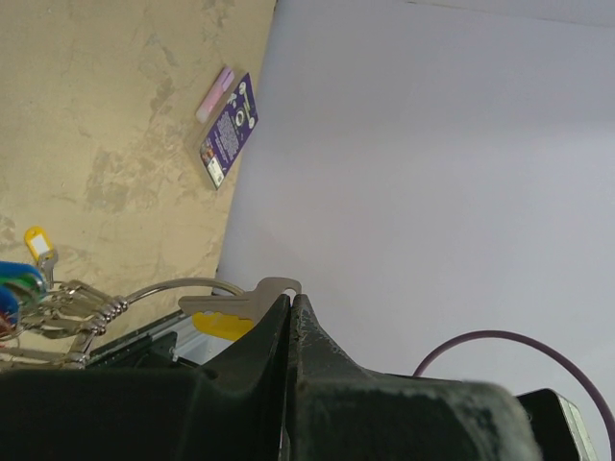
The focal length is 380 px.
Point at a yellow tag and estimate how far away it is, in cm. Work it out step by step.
Position in the image: (36, 240)
Opposite edges: (30, 227), (44, 253)
Apparent span = sqrt((44 - 30)^2 + (253 - 227)^2) = 30 px
Physical span: about 3.4 cm
Depth = focal length * physical span / apparent span = 380 * 3.4 / 30 = 43.1 cm
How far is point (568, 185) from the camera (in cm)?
70.7
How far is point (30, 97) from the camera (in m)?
0.368
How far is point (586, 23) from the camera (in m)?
0.684
